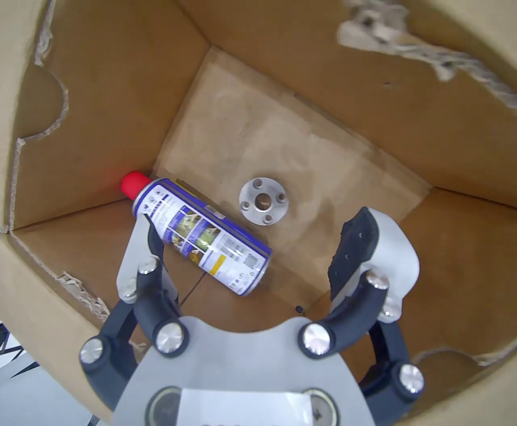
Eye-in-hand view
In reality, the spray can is 6 cm wide.
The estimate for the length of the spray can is 20 cm.
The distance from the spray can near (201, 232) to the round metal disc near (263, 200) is 8 cm.
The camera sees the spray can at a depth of 20 cm.
